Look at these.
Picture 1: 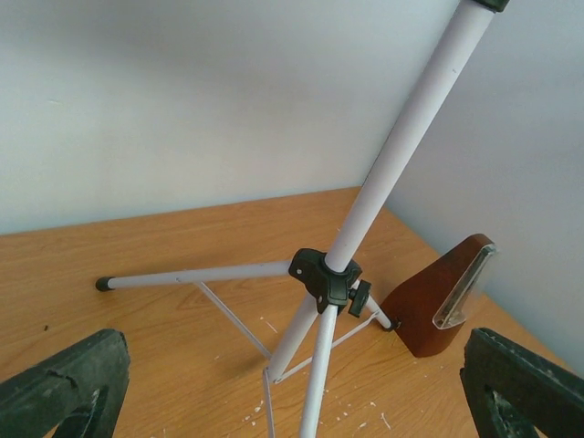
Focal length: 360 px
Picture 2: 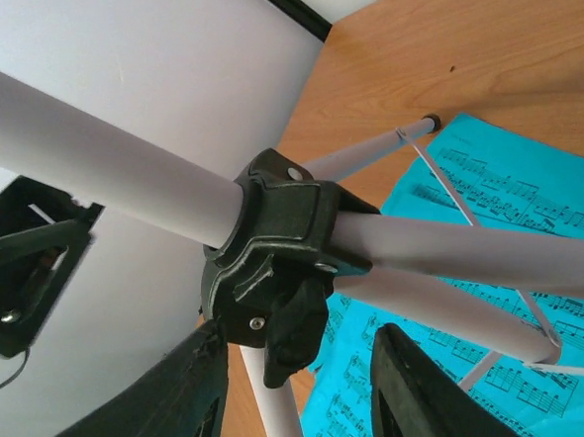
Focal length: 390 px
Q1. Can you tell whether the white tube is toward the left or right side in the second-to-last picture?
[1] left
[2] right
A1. 2

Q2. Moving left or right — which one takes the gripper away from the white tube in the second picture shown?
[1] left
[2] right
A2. 2

